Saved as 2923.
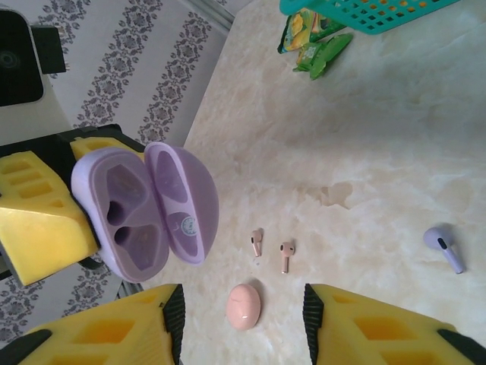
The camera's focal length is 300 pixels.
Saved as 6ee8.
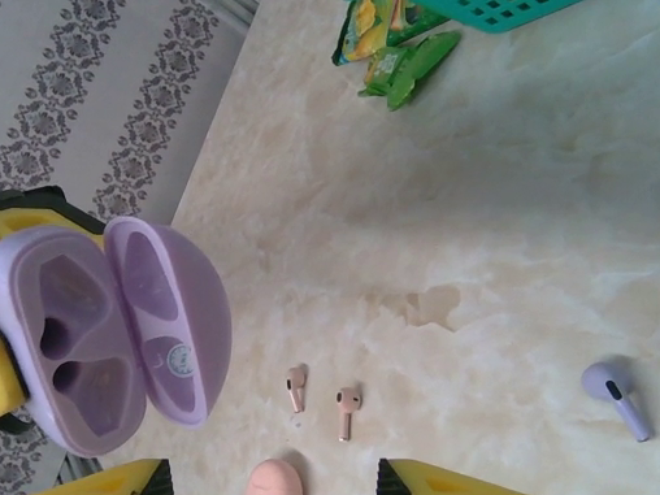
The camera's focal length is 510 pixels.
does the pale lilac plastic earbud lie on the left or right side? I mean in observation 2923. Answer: right
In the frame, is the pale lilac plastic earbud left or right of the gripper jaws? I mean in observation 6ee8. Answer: right
